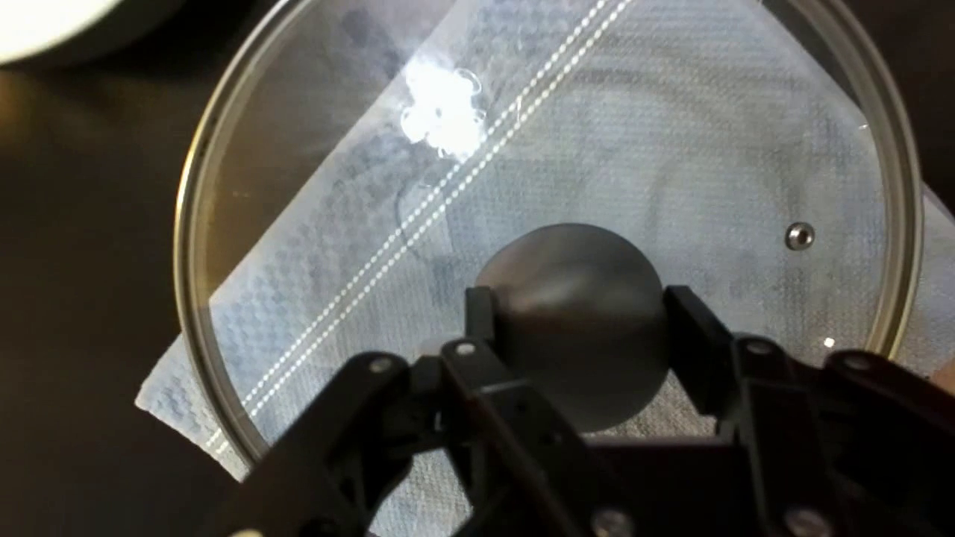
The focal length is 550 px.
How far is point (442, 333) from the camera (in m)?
0.33
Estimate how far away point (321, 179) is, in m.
0.31
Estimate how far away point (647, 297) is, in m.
0.15
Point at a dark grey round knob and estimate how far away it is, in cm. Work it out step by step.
Location: (571, 278)
Edge pixels: (509, 243), (656, 391)
Size in the image = sqrt((656 - 509)^2 + (391 - 243)^2) = 209 px
True size ≈ 6.0 cm
Distance = focal length * true size / size in the image = 550 * 6.0 / 209 = 15.8 cm
